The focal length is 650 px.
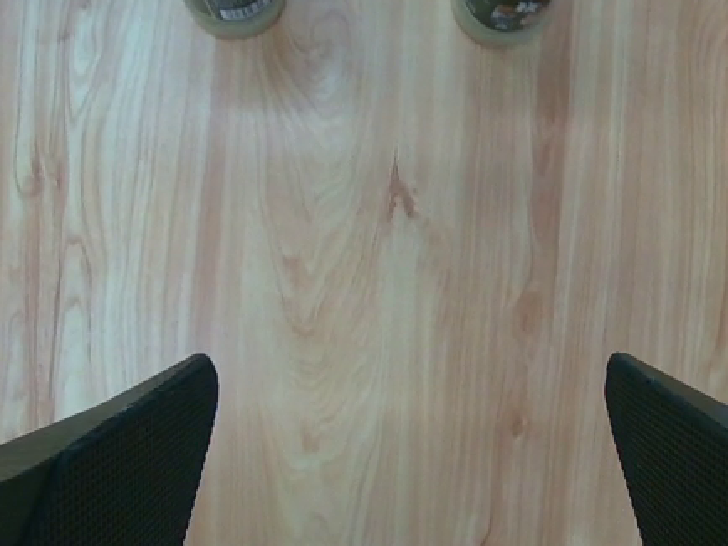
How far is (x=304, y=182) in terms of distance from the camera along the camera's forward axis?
0.271m

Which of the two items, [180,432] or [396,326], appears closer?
[180,432]

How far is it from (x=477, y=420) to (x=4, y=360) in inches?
7.65

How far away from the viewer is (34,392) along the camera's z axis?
0.268 metres

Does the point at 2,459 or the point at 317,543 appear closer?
the point at 2,459

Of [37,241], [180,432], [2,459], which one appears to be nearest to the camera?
[2,459]

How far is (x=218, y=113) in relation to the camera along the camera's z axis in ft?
0.879

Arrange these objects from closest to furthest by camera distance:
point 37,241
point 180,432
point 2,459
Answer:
1. point 2,459
2. point 180,432
3. point 37,241

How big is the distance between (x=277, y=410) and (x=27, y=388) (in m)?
0.099

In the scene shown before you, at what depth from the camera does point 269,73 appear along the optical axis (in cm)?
26.9

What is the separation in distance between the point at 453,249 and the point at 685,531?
18.0 centimetres

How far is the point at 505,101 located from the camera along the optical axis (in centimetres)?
27.4

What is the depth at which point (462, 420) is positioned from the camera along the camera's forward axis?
0.912 ft

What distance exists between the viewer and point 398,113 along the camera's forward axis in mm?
272

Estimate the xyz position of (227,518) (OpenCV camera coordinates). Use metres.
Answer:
(-0.057, 0.103, 0.274)

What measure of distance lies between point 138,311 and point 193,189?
0.054 metres

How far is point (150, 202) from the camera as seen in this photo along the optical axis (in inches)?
10.54

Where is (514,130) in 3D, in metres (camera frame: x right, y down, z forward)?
(0.064, -0.061, 0.275)

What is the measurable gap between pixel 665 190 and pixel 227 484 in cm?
22.8

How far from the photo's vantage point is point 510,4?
23.1 cm

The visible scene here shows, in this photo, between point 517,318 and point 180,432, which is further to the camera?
point 517,318

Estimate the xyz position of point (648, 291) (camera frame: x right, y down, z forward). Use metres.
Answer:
(0.127, 0.008, 0.280)

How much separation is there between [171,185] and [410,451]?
148 millimetres
